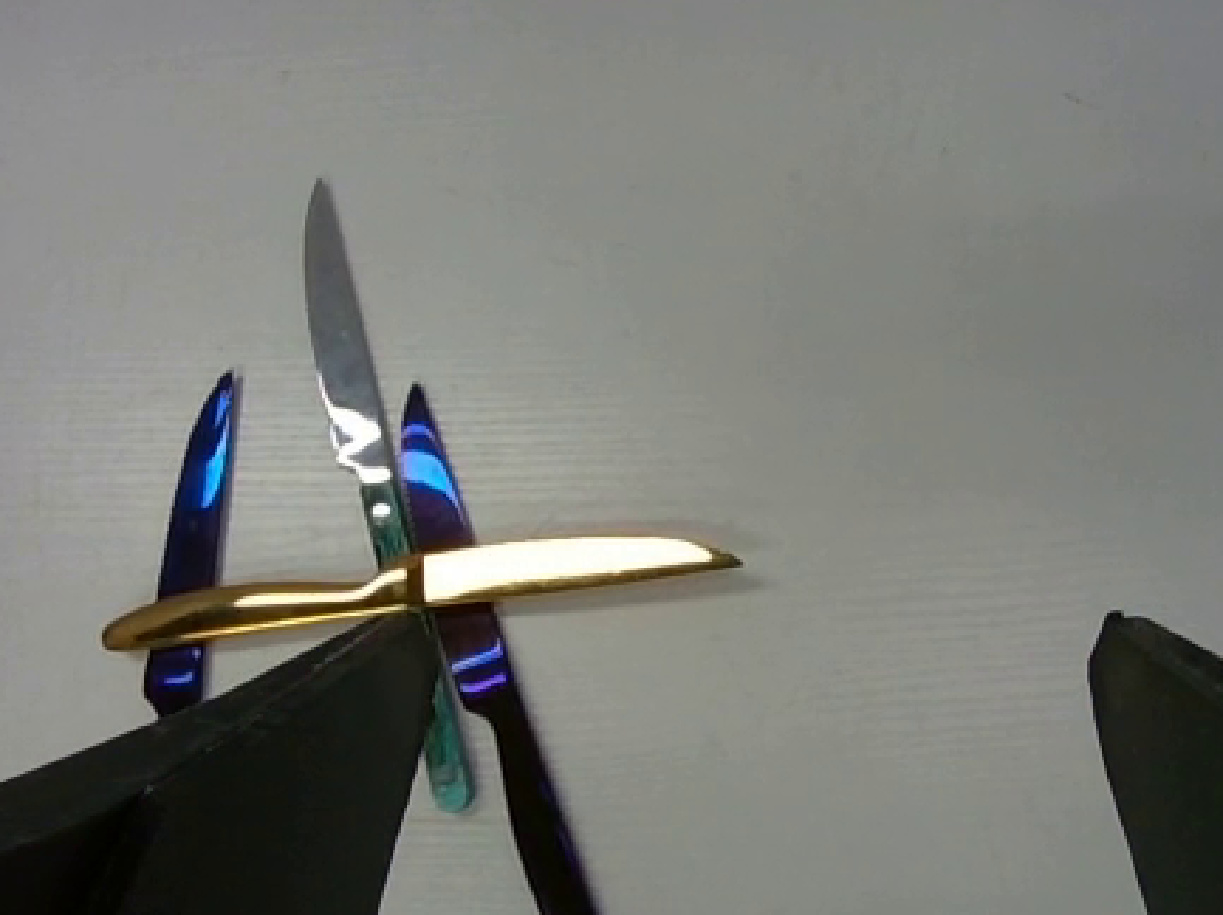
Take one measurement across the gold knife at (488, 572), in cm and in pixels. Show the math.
True size ≈ 20.2 cm
Opposite edges: (109, 624), (696, 544)
Size in pixels = √((696 − 109)² + (624 − 544)²) = 592 px
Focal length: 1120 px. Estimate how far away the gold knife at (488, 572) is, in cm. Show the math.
Depth = focal length × true size ÷ size in pixels = 1120 × 20.2 ÷ 592 = 38.2 cm
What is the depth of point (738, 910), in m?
0.35
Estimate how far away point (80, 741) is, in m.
0.37
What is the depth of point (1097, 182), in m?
0.40
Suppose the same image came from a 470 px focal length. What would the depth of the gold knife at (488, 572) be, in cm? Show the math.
Depth = focal length × true size ÷ size in pixels = 470 × 20.2 ÷ 592 = 16.0 cm
